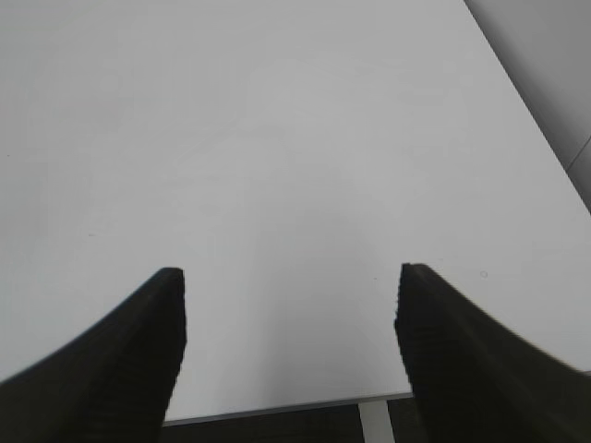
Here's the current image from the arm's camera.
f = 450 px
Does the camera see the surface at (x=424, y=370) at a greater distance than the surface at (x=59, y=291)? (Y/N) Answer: N.
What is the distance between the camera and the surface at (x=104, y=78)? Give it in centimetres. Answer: 52.3 centimeters.
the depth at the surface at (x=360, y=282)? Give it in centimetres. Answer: 37.5 centimeters.
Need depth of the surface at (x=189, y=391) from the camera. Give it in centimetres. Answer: 32.5 centimeters.
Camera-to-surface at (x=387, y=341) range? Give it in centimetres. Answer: 34.6 centimeters.
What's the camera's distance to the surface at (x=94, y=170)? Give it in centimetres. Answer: 44.4 centimeters.
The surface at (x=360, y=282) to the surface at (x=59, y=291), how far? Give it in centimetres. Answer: 24.4 centimeters.
